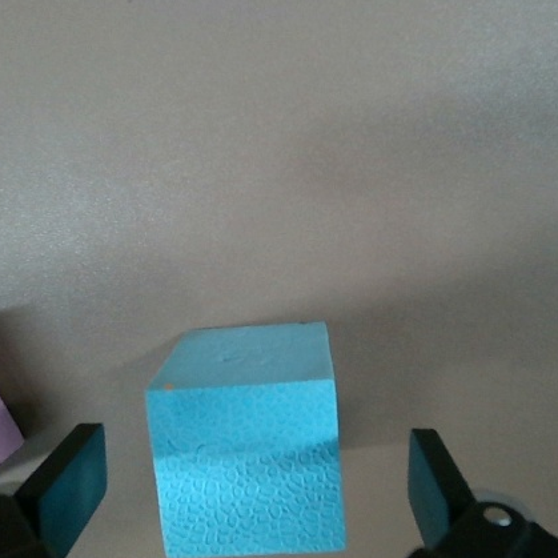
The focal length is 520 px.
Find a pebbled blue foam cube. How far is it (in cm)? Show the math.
Pixel: (240, 398)
Edges: (152, 448), (337, 435)
Span in pixels = √((337 − 152)² + (448 − 435)²) = 185 px
Real span ≈ 5.8 cm
Depth = focal length × real span / span in pixels = 520 × 5.8 / 185 = 16.3 cm
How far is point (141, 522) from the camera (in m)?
0.235
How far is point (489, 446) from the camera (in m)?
0.222
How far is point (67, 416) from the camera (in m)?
0.228
